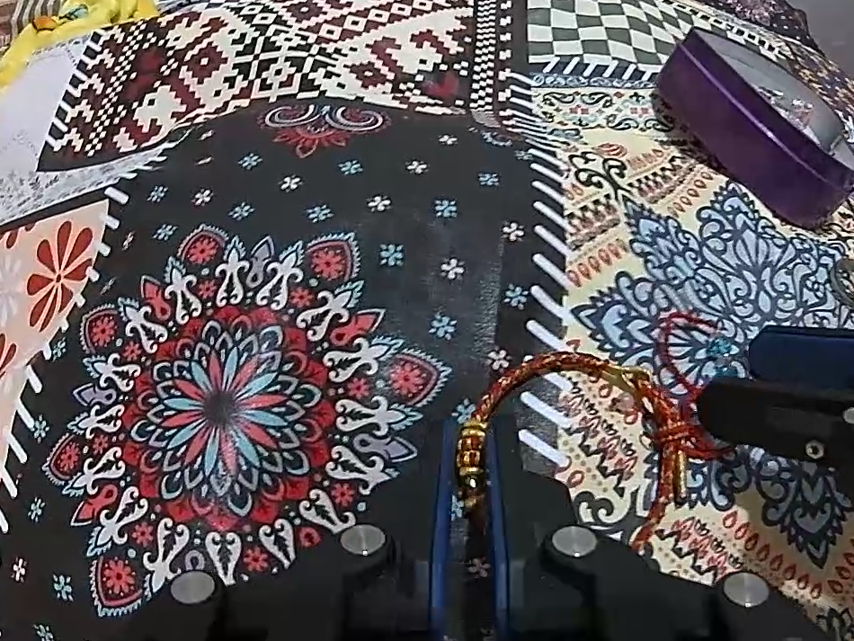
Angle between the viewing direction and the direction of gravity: 32 degrees
